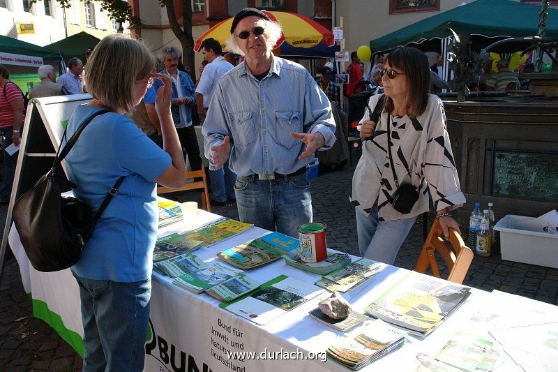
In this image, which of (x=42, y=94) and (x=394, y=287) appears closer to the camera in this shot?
(x=394, y=287)

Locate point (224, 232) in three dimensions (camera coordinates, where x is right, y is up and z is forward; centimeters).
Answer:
(-30, -26, 251)

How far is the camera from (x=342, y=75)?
1252cm

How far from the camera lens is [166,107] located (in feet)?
6.35

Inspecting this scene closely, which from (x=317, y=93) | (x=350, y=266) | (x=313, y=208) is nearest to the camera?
(x=350, y=266)

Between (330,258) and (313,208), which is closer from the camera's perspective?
(330,258)

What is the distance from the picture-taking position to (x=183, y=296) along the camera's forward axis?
1.84 meters

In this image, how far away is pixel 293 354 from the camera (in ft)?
4.66

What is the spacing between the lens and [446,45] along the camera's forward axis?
10.4 m

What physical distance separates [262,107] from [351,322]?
139cm

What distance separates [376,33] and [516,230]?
15.2 metres

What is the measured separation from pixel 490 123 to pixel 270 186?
2847 millimetres

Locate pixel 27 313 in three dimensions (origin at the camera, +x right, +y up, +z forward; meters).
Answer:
(-2.00, -1.01, 3.62)

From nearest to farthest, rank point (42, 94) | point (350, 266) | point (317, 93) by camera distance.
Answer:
point (350, 266) < point (317, 93) < point (42, 94)

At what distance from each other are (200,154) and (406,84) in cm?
487

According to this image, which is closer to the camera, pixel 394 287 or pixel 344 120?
pixel 394 287

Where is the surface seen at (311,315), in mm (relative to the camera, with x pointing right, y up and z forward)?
(112, -446, 1562)

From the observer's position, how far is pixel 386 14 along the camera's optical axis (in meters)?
17.4

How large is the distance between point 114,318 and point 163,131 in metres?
0.77

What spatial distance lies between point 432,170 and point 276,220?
0.93m

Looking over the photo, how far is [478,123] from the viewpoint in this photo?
14.7 ft

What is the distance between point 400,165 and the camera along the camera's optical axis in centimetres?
244

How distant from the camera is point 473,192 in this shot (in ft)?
15.3
